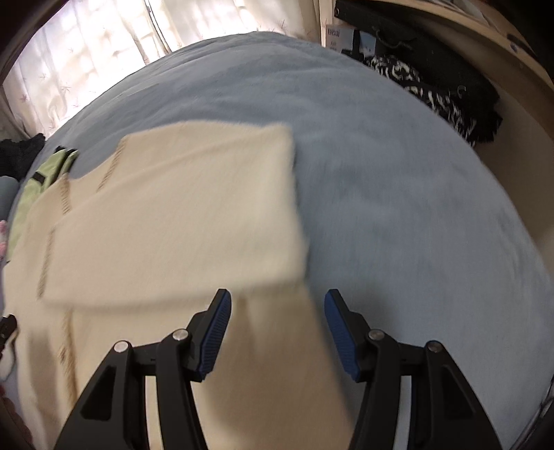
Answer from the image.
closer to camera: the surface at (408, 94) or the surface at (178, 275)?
The surface at (178, 275)
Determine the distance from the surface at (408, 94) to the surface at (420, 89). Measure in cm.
29.2 cm
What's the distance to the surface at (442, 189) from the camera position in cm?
17.6 cm
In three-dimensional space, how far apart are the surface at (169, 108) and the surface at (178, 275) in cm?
34.5 cm
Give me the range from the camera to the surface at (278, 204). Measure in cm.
16.1 cm
